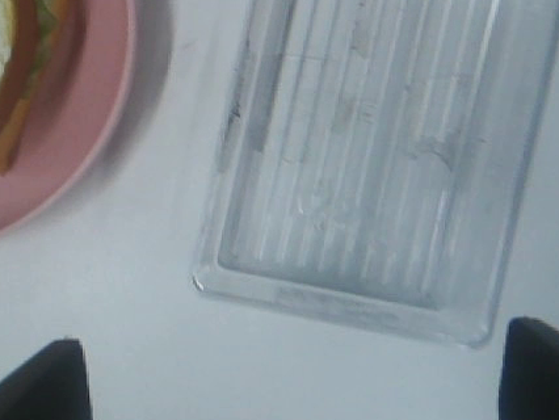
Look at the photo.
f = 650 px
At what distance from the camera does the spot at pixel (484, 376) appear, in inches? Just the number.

13.0

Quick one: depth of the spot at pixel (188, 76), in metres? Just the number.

0.324

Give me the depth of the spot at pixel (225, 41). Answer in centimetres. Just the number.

32.3

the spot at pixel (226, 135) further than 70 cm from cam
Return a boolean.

false

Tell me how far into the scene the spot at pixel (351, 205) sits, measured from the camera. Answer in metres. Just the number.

0.327

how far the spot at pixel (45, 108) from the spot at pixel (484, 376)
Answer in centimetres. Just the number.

25.3

